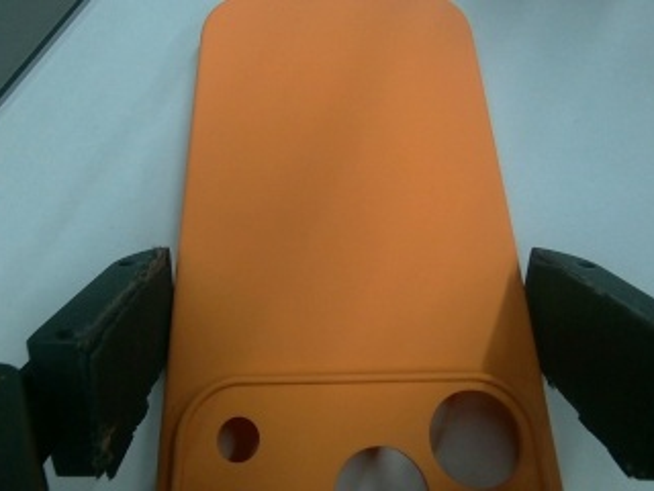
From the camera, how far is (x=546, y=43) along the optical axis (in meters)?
0.137

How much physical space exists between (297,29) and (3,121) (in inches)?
3.40

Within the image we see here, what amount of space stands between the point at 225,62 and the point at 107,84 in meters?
0.044

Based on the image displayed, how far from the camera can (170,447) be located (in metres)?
0.073

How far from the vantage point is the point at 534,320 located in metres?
0.087

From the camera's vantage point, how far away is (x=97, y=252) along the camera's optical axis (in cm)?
10.7

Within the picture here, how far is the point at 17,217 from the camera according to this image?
0.110 metres

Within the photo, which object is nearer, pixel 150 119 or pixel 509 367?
pixel 509 367

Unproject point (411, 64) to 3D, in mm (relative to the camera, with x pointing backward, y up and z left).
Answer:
(-106, 43, -20)

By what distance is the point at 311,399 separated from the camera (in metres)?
0.076

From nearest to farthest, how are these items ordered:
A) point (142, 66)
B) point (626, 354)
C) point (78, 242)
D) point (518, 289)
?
1. point (626, 354)
2. point (518, 289)
3. point (78, 242)
4. point (142, 66)

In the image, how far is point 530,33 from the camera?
0.455 feet

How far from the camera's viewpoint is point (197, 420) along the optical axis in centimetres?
7.4

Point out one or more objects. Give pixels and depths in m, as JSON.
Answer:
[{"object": "case", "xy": [340, 185], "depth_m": 0.093}]

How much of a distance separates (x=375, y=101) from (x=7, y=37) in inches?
4.53

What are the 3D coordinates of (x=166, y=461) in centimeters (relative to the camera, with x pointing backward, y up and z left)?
(-7.2, -3.6, 2.7)

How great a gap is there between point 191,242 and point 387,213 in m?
0.040

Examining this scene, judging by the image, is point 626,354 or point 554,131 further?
point 554,131
